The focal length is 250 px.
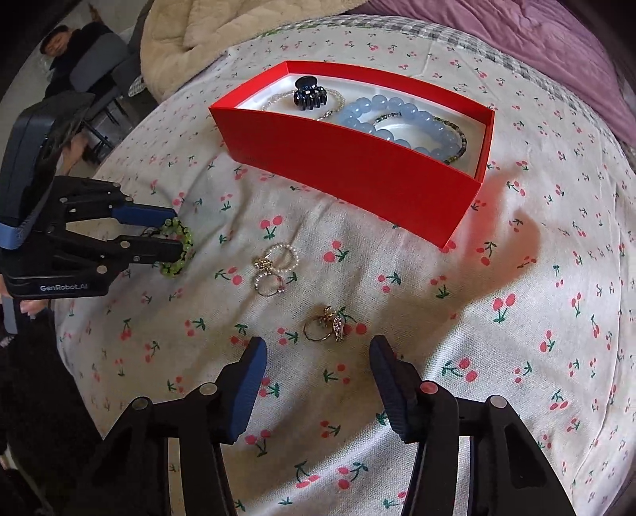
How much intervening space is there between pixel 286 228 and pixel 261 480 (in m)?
0.146

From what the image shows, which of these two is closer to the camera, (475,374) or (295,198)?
(475,374)

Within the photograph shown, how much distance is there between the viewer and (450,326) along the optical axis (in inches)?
4.08

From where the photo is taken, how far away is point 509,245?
0.117 meters

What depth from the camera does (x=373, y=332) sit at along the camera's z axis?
12.2cm

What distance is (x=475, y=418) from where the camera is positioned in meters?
0.061

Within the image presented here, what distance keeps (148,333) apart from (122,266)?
0.048 meters

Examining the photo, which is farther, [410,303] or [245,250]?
[245,250]

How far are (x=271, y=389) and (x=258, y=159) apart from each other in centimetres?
15.2

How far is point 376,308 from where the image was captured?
125 mm

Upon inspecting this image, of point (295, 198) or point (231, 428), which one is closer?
point (231, 428)

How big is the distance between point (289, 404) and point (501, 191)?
196 mm

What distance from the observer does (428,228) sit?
124 millimetres

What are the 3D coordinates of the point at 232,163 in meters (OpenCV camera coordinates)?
(-0.072, -0.096, 0.179)

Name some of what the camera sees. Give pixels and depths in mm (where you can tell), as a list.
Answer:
- purple cover (517, 40)
- gold ring (324, 330)
- blue bead bracelet (398, 119)
- cream blanket (187, 48)
- red box (338, 167): 124 mm
- person (76, 52)

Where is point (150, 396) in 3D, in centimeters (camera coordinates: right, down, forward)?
(-10.9, 7.6, 11.7)

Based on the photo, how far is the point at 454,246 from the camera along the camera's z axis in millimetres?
129

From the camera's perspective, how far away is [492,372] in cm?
9.1
